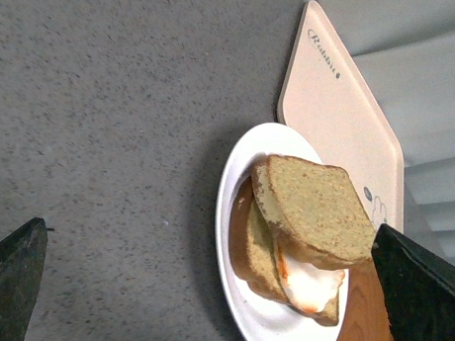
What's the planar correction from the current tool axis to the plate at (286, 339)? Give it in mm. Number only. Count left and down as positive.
(-90, 234)
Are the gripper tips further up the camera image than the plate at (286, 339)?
Yes
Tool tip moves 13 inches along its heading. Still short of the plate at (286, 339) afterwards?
No
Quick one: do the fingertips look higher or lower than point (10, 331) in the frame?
Higher
